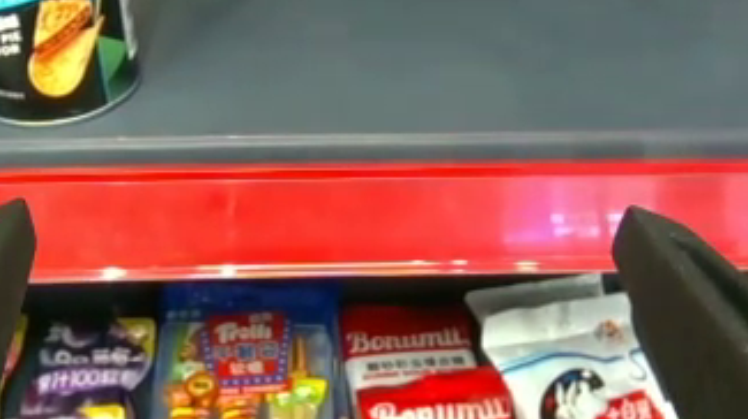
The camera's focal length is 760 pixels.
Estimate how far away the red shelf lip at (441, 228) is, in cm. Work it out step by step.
Real size ≈ 3.8 cm
Opposite edges: (440, 163), (442, 272)
Apparent size = √((442 − 440)² + (272 − 163)²) = 109 px
Depth = focal length × real size ÷ apparent size = 760 × 3.8 ÷ 109 = 26.5 cm
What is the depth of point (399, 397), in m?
0.63
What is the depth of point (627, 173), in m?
0.26
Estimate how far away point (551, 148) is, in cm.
26.3
